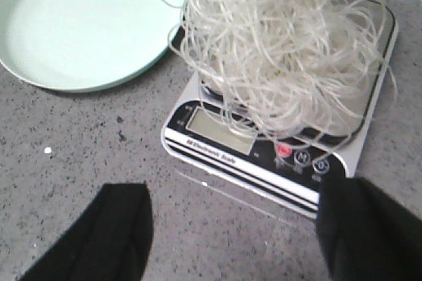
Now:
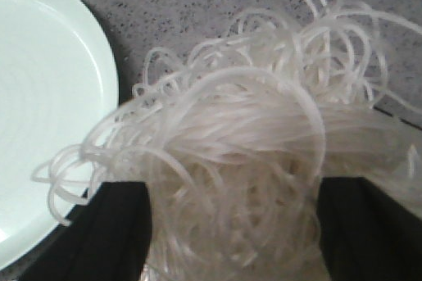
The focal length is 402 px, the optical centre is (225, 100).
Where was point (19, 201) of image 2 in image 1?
[133, 53]
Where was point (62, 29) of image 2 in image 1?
out of view
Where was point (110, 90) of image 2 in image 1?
out of view
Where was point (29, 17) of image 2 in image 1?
out of view
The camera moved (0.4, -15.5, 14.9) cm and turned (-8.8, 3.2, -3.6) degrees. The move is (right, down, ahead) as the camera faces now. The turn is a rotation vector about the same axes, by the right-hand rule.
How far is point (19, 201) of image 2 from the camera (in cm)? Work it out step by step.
In image 1: (133, 53)
Lens distortion: small
Without the rotation = (133, 53) rotated by (8.8, -3.2, 3.6) degrees = (111, -19)
Disparity in y = -19 − 201 = -220 px
Pixels from centre = -19 − 100 = -119 px
Depth = (focal length × move down − pixels from centre × move ahead) / disparity = (402 × (-15.5) − (-119) × 14.9) / (-220) = (-6231 − (-1773.1)) / (-220) = -4457.9 / (-220) = 20.3 cm
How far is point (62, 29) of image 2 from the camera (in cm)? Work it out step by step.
In image 1: out of view, so can't triangulate
Depth ≈ 23.8 cm
